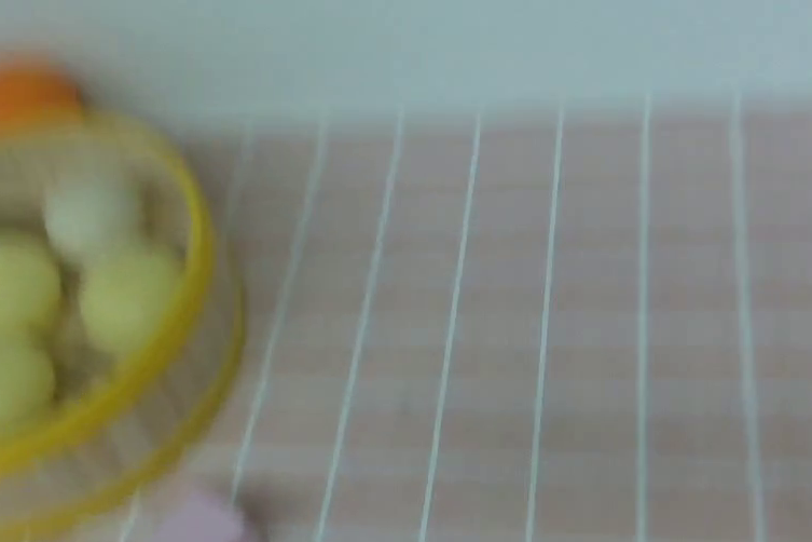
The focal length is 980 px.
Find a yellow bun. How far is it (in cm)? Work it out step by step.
Position in the image: (4, 295)
Opposite edges: (0, 234), (11, 336)
Size in the image = √((11 - 0)² + (336 - 234)²) = 103 px
Actual size ≈ 5.3 cm
Distance from the camera = focal length × actual size / size in the image = 980 × 5.3 / 103 = 50.4 cm
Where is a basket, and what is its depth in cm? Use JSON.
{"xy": [4, 492], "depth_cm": 43.3}
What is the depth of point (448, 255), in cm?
57.1
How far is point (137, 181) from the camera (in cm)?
50.3
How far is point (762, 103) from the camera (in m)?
0.544
